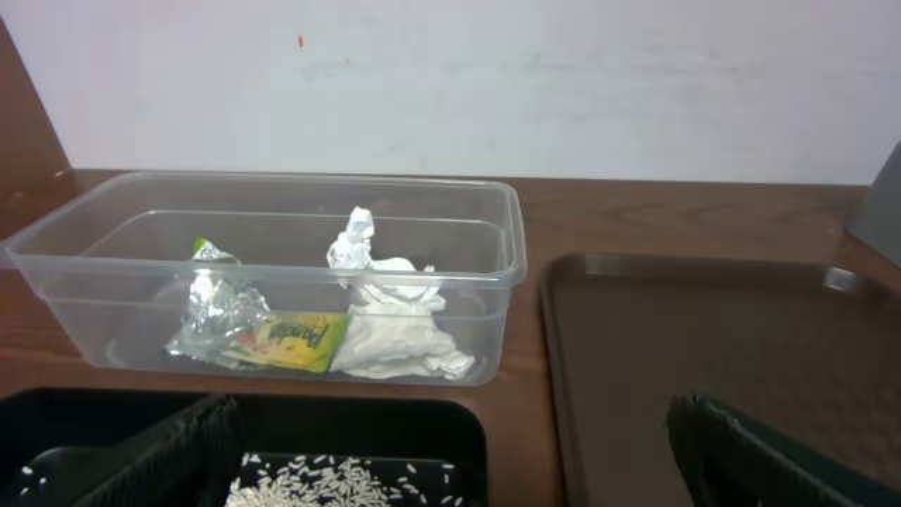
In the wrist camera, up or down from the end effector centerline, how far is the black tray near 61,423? down 13 centimetres
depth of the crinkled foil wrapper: 27 centimetres
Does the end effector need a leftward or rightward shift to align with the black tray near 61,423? left
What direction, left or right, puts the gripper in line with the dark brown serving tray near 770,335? right
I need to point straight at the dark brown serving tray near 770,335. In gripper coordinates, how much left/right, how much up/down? right 25 centimetres and down 14 centimetres
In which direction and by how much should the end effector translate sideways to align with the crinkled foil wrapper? left 13 centimetres
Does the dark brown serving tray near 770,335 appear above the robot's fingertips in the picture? yes
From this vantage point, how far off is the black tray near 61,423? 26 centimetres
